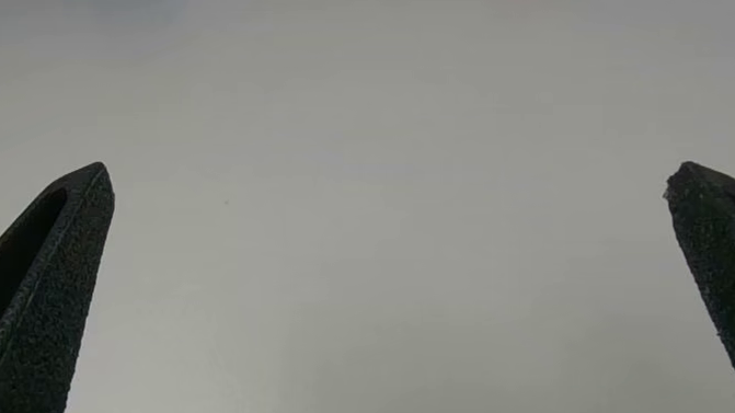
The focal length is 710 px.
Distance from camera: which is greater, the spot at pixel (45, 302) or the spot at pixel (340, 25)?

the spot at pixel (340, 25)

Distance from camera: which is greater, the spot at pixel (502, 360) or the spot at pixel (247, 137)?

the spot at pixel (247, 137)

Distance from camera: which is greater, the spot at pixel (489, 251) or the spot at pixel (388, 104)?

the spot at pixel (388, 104)

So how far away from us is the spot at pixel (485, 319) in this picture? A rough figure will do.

about 0.26 m

